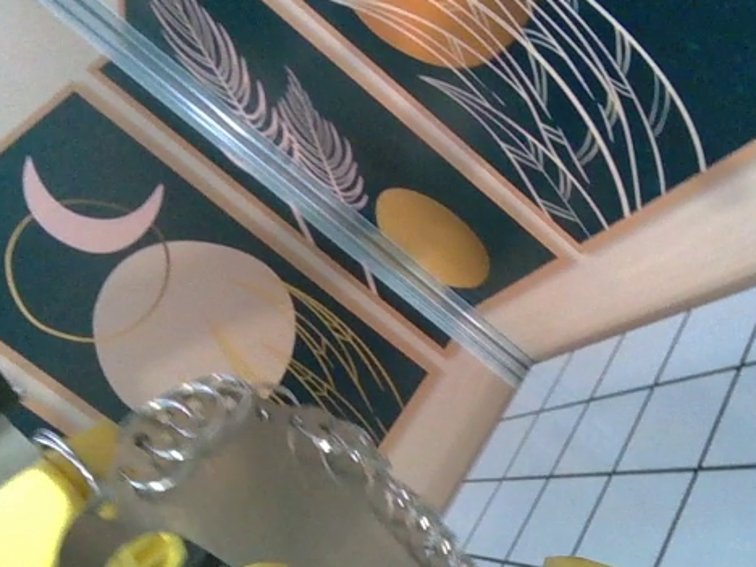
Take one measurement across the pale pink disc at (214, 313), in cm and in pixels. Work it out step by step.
True size: about 25.2 cm
Edge pixels: (94, 334), (292, 300)
Apparent size = sqrt((292 - 94)^2 + (334 - 300)^2) = 201 px
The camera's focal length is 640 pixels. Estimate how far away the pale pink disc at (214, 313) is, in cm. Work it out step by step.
Distance from the camera = focal length * true size / apparent size = 640 * 25.2 / 201 = 80.2 cm
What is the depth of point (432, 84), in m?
0.634
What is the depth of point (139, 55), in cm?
84.7
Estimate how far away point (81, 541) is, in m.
0.147
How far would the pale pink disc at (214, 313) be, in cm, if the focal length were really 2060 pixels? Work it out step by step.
Distance from the camera = focal length * true size / apparent size = 2060 * 25.2 / 201 = 258.3 cm
